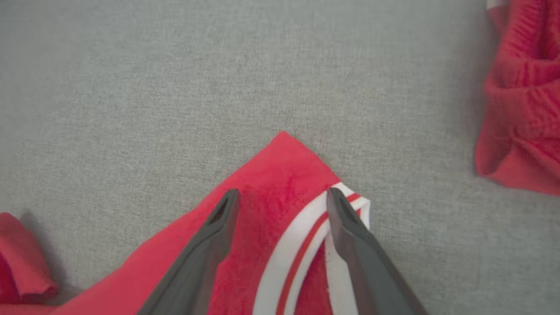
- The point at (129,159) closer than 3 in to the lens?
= No
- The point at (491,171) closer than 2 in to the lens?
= No
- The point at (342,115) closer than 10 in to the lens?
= Yes
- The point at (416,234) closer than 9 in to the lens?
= Yes
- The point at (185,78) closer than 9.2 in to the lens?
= Yes
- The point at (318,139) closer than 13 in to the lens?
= Yes
